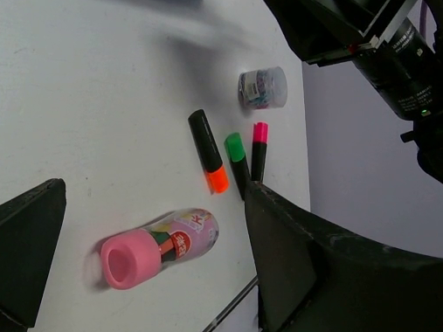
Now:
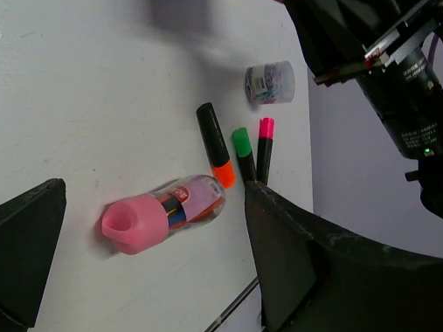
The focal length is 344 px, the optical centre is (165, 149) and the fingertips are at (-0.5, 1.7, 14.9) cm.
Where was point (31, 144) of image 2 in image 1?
[24, 155]
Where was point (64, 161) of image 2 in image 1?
[57, 170]
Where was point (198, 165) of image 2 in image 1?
[192, 171]
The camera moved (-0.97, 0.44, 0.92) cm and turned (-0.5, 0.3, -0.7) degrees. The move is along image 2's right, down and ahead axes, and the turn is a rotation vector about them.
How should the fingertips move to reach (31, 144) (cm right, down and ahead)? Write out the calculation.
In image 1: (24, 155)
Lens distortion: small
Without the rotation = (24, 155) rotated by (0.5, -0.3, 0.7) degrees = (22, 150)
Disparity in x = 22 - 31 = -9 px, too small to triangulate
Estimated depth ≈ 22.2 cm
Right of the camera = (x - centre x) · depth / focal length = (31 - 165) · 22.2 / 344 = -8.6 cm
Down from the camera = (y - centre y) · depth / focal length = (144 - 149) · 22.2 / 344 = -0.3 cm
Offset = (right, down, depth) - fingertips = (-8.6, -0.3, 22.2) - (-0.5, 1.7, 14.9) = (-8.1, -2.0, 7.3) cm
Is that point where the fingertips would close? no
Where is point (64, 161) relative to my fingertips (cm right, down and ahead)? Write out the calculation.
In image 1: (57, 170)
Lens distortion: small
Without the rotation = (57, 170) rotated by (0.5, -0.3, 0.7) degrees = (55, 166)
Disparity in x = 55 - 64 = -9 px, too small to triangulate
Estimated depth ≈ 24.2 cm
Right of the camera = (x - centre x) · depth / focal length = (64 - 165) · 24.2 / 344 = -7.1 cm
Down from the camera = (y - centre y) · depth / focal length = (161 - 149) · 24.2 / 344 = 0.8 cm
Offset = (right, down, depth) - fingertips = (-7.1, 0.8, 24.2) - (-0.5, 1.7, 14.9) = (-6.6, -0.9, 9.3) cm
Is that point where the fingertips would close? no
